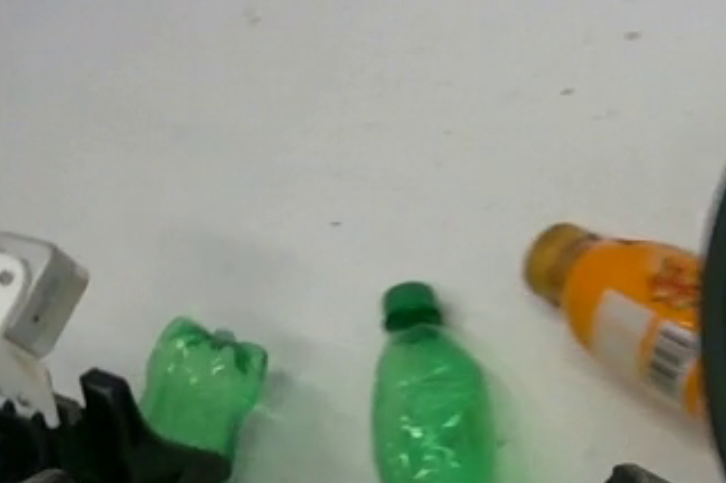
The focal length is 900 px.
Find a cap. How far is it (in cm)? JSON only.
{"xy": [563, 243], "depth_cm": 43.2}
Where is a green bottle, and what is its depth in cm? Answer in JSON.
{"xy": [205, 375], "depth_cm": 45.5}
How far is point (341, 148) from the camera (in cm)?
55.2
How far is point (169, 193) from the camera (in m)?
0.604
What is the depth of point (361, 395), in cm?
49.9
